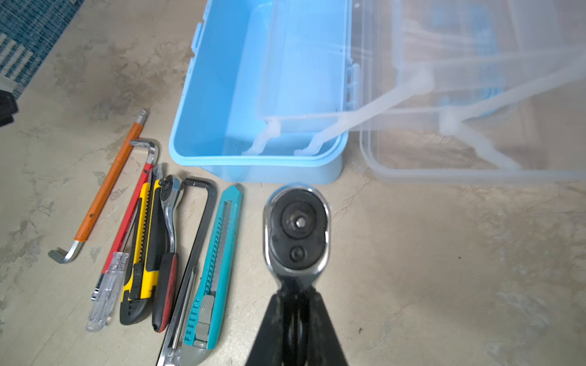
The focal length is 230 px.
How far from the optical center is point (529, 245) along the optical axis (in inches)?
6.90

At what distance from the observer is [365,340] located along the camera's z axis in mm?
186

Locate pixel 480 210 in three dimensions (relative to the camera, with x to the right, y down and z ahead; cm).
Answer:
(15.7, 2.1, 19.0)

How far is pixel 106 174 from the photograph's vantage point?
320 millimetres

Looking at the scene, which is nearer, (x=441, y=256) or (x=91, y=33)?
(x=441, y=256)

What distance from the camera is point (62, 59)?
447mm

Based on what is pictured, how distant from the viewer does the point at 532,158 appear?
189mm

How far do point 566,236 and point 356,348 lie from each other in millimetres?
179

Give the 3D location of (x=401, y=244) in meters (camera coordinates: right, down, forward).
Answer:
(0.095, 0.050, 0.198)

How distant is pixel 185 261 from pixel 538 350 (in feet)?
0.99

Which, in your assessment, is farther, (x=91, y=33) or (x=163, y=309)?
(x=91, y=33)

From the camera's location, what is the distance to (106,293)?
0.823 feet

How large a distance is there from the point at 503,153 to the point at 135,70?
496 millimetres

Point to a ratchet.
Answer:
[297,226]

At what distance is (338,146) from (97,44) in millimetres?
526

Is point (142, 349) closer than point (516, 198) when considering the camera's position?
No

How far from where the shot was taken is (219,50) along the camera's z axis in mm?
265

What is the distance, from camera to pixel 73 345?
0.26m
